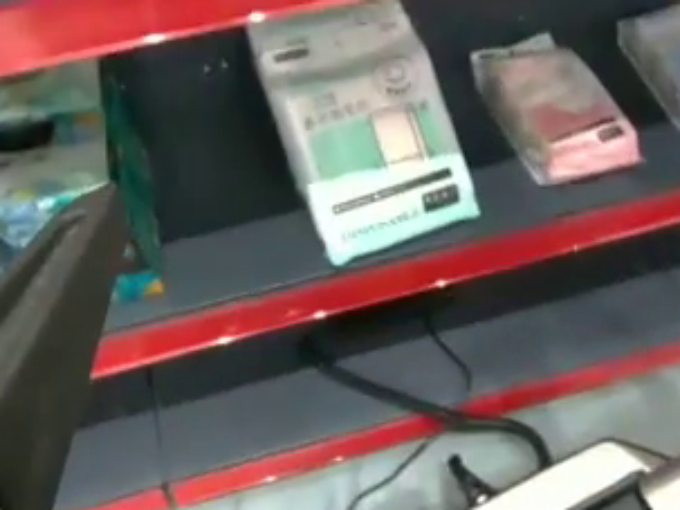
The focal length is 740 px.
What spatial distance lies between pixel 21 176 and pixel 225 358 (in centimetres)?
55.0

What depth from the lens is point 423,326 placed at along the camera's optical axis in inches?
44.78

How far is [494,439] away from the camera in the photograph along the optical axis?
3.891ft

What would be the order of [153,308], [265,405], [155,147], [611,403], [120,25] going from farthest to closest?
[611,403] → [265,405] → [155,147] → [153,308] → [120,25]

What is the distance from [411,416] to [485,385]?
0.414ft

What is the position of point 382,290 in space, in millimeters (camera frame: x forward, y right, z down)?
(783, 49, 39)

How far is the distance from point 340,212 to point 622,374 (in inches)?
25.23

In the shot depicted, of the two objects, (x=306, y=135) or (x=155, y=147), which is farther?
(x=155, y=147)

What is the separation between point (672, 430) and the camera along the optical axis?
118.1cm

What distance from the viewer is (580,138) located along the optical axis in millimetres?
822

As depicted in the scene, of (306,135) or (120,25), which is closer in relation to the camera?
(120,25)

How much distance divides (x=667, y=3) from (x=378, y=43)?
1.489ft

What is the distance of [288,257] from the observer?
785 mm

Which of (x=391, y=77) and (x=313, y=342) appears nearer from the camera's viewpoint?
(x=391, y=77)

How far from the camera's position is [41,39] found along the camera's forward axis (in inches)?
17.38

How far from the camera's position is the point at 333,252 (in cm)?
75.9

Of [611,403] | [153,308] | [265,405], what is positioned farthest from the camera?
[611,403]

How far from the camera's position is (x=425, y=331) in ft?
3.72

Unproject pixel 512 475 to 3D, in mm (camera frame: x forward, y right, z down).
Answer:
(1170, 281, 353)

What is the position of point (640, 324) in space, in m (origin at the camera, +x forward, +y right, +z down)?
(1.146, 0.480, 0.111)

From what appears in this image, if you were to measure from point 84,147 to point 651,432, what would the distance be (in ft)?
3.23

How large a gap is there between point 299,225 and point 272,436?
36.9cm

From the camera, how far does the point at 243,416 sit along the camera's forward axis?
1.06 metres
